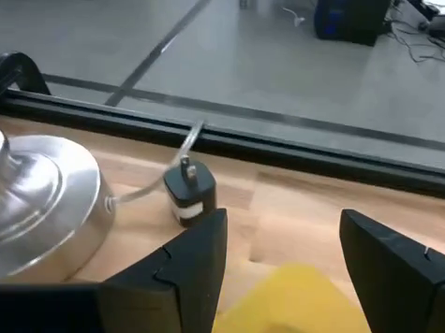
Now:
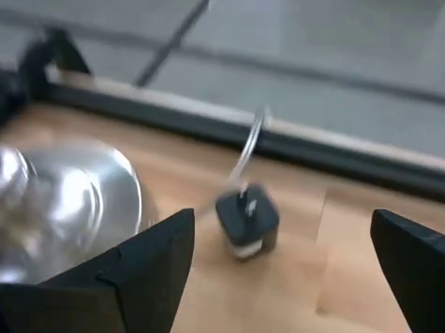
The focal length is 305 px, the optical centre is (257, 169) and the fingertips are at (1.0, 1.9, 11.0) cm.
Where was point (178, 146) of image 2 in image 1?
[130, 145]
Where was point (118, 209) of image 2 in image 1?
[79, 186]
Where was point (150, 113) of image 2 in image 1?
[107, 117]
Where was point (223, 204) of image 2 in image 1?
[169, 174]
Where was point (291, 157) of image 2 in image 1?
[227, 148]
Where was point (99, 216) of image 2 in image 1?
[61, 191]
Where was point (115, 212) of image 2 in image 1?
[76, 188]
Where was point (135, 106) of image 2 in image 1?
[91, 111]
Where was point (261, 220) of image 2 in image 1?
[200, 181]
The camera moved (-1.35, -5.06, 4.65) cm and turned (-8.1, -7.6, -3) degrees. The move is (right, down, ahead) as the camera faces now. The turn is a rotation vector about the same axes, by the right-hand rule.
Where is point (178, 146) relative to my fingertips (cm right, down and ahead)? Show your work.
Same point in image 1: (130, 145)
Lens distortion: small
Corrected for the turn = (130, 145) rotated by (8.1, 7.6, 3) degrees = (176, 97)
Parallax in y = 97 - 146 = -49 px
Pixels from centre = 97 - 169 = -72 px
Depth = (focal length * move down - pixels from centre * move ahead) / parallax = (305 * (-5.06) - (-72) * 4.65) / (-49) = (-1543.3 - (-334.8)) / (-49) = -1208.5 / (-49) = 24.7 cm
Right of the camera = (x - centre x) * depth / focal length = (178 - 257) * 24.7 / 305 = -6.4 cm
Down from the camera = (y - centre y) * depth / focal length = (146 - 169) * 24.7 / 305 = -1.9 cm
From the fingertips = (right, down, depth) - fingertips = (-6.4, -1.9, 24.7) - (1.0, 1.9, 11.0) = (-7.4, -3.8, 13.7) cm
Between the fingers? no
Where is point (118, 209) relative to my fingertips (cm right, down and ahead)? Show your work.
Same point in image 1: (79, 186)
Lens distortion: small
Corrected for the turn = (79, 186) rotated by (8.1, 7.6, 3) degrees = (130, 135)
Parallax in y = 135 - 209 = -74 px
Pixels from centre = 135 - 169 = -34 px
Depth = (focal length * move down - pixels from centre * move ahead) / parallax = (305 * (-5.06) - (-34) * 4.65) / (-74) = (-1543.3 - (-158.1)) / (-74) = -1385.2 / (-74) = 18.7 cm
Right of the camera = (x - centre x) * depth / focal length = (118 - 257) * 18.7 / 305 = -8.5 cm
Down from the camera = (y - centre y) * depth / focal length = (209 - 169) * 18.7 / 305 = 2.5 cm
From the fingertips = (right, down, depth) - fingertips = (-8.5, 2.5, 18.7) - (1.0, 1.9, 11.0) = (-9.5, 0.6, 7.7) cm
Between the fingers? no
